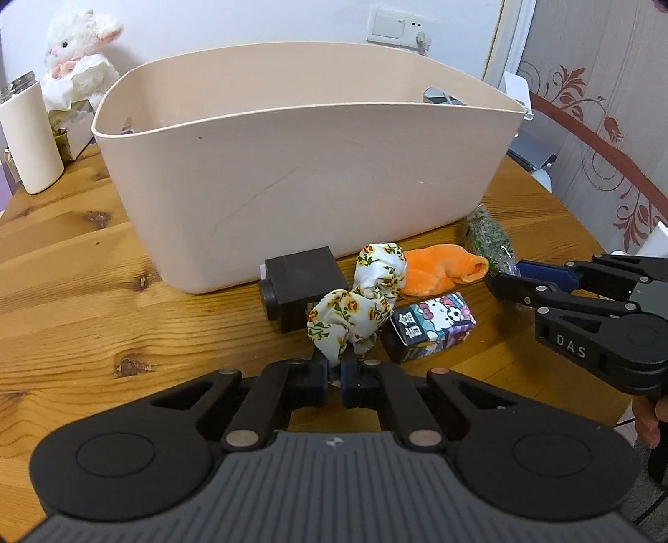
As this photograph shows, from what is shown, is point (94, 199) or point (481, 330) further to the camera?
point (94, 199)

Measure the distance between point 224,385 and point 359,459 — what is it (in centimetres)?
4.8

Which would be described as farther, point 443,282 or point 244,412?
point 443,282

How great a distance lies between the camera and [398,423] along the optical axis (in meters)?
0.065

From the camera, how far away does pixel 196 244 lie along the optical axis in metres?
0.144

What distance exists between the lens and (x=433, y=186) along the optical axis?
191 mm

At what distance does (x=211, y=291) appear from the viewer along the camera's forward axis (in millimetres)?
190

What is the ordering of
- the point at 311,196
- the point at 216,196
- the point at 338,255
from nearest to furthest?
1. the point at 216,196
2. the point at 311,196
3. the point at 338,255

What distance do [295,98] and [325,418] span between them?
0.969 ft

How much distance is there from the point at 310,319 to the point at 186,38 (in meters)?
0.589

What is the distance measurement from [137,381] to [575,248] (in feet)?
1.351

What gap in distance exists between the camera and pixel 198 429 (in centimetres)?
6.1

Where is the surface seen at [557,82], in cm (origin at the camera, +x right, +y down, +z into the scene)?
(57.2, -49.1, 53.9)

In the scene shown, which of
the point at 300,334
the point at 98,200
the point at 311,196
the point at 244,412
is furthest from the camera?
the point at 98,200

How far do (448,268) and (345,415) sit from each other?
0.111m

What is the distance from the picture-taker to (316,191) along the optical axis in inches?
5.88

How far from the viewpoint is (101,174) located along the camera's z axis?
27.0cm

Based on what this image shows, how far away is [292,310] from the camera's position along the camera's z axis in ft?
0.533

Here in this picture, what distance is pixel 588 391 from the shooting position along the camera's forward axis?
0.536 ft

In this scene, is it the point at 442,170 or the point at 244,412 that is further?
the point at 442,170

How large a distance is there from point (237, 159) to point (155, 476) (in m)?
0.112

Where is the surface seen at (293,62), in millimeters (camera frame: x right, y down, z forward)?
(-43, -209, 259)

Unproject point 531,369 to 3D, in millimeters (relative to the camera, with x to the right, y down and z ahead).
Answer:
(133, 66, 175)
